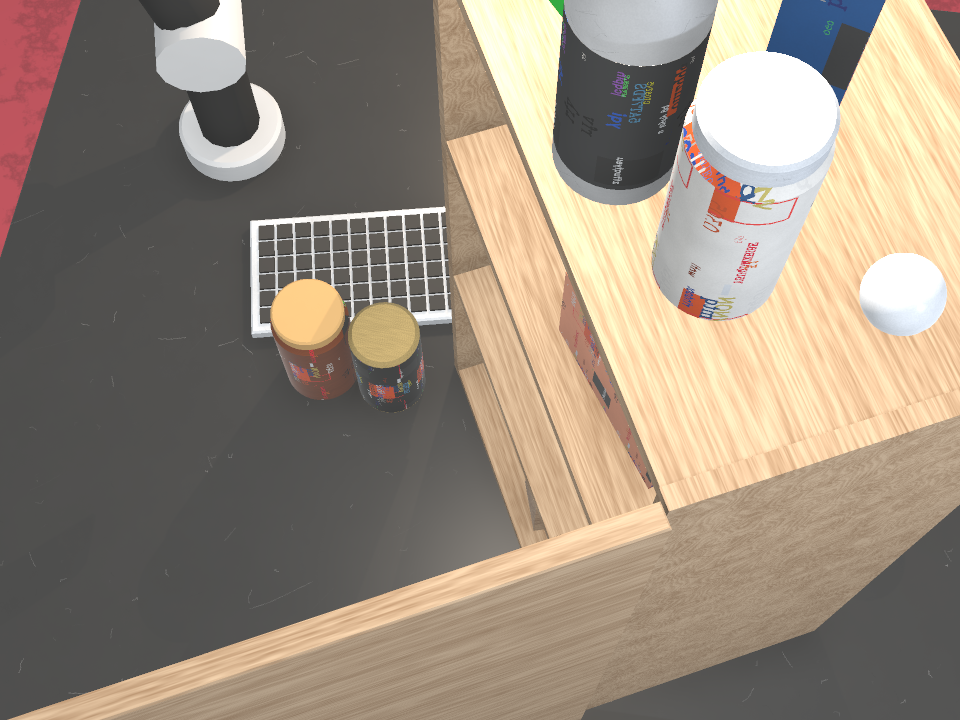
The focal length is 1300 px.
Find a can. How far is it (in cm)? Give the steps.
Location: (387, 356)
Endpoints: (353, 361), (421, 353)
Size in the image = sqrt((421 - 353)^2 + (361 - 353)^2) = 68 px
Physical size ≈ 6.2 cm
Depth = focal length * physical size / size in the image = 1300 * 6.2 / 68 = 118.5 cm
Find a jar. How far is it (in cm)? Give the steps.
Location: (743, 183)
Endpoints: (676, 156), (807, 215)
Size in the image = sqrt((807 - 676)^2 + (215 - 156)^2) = 144 px
Physical size ≈ 6.0 cm
Depth = focal length * physical size / size in the image = 1300 * 6.0 / 144 = 54.2 cm
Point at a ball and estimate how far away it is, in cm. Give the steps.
Location: (903, 294)
Endpoints: (859, 294), (946, 294)
Size in the image = 946 - 859 = 87 px
Physical size ≈ 3.8 cm
Depth = focal length * physical size / size in the image = 1300 * 3.8 / 87 = 56.8 cm
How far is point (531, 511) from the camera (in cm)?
121.3
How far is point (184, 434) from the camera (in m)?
1.276
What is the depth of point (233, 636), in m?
1.198
